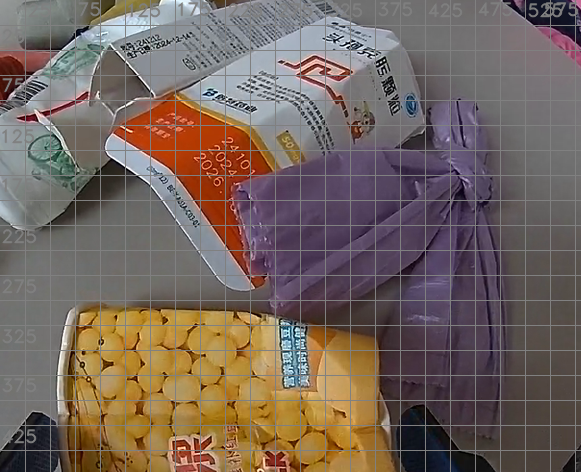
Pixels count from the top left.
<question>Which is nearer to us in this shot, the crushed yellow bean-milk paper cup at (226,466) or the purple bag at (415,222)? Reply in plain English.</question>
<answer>The crushed yellow bean-milk paper cup is the nearer one.</answer>
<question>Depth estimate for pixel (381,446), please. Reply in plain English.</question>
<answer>It's about 8.1 centimeters away.</answer>
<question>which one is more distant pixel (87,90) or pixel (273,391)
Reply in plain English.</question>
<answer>Pixel (87,90) is further.</answer>
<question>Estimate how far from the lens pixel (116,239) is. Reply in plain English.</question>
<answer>Somewhere near 14.6 centimeters.</answer>
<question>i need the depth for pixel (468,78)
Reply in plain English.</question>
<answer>Estimated at 22.9 centimeters.</answer>
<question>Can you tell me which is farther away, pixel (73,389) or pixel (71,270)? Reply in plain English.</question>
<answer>The farther one is pixel (71,270).</answer>
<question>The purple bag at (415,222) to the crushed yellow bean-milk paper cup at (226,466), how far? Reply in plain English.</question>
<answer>approx 9.5 centimeters</answer>
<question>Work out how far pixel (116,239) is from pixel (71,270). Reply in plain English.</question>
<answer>Somewhere around 2.1 centimeters.</answer>
